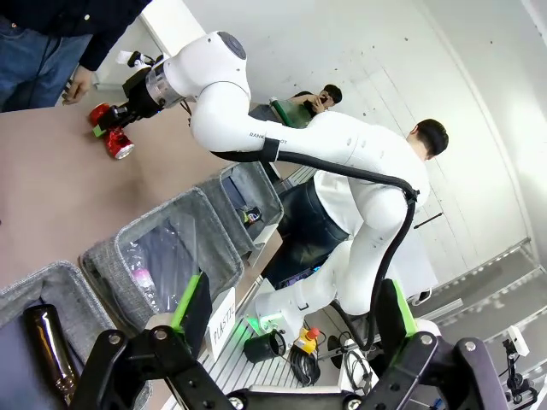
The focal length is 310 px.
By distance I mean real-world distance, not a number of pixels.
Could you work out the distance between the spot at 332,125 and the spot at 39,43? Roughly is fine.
634 mm
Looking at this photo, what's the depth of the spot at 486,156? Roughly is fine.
About 2522 mm from the camera.
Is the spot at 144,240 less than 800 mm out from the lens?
Yes.
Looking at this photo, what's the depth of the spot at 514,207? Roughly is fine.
About 2573 mm from the camera.
